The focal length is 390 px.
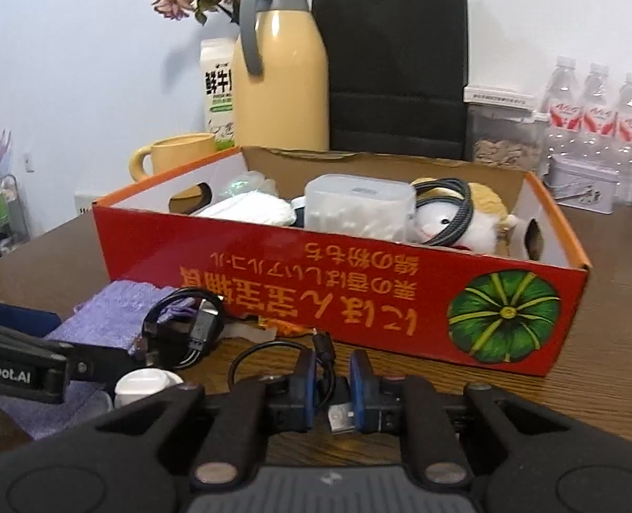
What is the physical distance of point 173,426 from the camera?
6.8 cm

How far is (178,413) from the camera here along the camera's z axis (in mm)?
74

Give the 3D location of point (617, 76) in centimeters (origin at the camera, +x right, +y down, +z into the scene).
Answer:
(50.1, -31.0, 45.9)

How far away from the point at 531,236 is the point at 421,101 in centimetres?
33.6

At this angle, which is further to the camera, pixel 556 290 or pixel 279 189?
pixel 279 189

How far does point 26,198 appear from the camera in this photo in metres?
1.39

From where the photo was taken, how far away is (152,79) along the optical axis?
86.6 centimetres

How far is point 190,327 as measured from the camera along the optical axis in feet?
0.73

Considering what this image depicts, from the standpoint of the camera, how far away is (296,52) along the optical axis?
1.514 feet

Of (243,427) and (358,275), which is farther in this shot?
(358,275)

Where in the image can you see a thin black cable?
(259, 352)

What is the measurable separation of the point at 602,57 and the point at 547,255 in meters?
0.52

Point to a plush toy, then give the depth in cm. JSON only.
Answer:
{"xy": [482, 232], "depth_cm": 26.5}

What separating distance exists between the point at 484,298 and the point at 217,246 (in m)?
0.15

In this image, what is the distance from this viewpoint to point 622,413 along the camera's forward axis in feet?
0.51

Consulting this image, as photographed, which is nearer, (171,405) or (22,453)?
(22,453)

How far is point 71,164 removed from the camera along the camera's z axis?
1.15 meters

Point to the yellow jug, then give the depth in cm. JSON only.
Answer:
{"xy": [280, 82], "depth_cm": 47.2}

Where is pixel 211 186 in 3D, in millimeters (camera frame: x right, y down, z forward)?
(-110, -74, 398)

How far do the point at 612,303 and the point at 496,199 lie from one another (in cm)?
14.5
